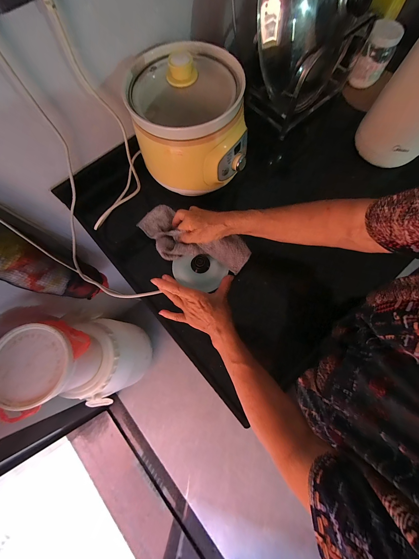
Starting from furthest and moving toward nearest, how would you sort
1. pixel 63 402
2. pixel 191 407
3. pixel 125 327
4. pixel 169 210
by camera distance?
pixel 191 407 > pixel 125 327 > pixel 63 402 > pixel 169 210

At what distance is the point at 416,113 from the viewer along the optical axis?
388 millimetres

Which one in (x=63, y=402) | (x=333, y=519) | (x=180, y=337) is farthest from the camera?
(x=63, y=402)

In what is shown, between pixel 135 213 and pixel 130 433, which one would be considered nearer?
pixel 135 213

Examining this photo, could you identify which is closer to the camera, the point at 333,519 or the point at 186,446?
the point at 333,519

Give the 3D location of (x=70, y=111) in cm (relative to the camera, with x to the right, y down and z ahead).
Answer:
(-24.4, -29.4, 38.4)

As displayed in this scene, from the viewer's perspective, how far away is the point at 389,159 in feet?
1.551

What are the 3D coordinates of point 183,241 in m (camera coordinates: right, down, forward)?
(-0.049, -0.071, 0.415)

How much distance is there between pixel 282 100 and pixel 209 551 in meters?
1.634

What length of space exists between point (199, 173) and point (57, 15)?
0.254 metres

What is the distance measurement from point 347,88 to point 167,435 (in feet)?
4.727

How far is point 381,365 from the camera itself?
230 mm

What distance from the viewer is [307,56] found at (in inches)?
15.81

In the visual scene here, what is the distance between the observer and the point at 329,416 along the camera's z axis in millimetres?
268

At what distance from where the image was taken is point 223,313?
1.206ft

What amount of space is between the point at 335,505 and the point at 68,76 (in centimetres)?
63.7

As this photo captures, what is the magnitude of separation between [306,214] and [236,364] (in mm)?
246

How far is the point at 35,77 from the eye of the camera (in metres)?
0.322

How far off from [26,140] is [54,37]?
0.510 feet

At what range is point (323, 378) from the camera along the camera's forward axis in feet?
1.128

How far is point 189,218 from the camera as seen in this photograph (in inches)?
15.08

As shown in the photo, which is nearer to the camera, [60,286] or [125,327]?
[60,286]

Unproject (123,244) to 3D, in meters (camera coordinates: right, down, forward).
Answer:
(-0.261, -0.105, 0.666)
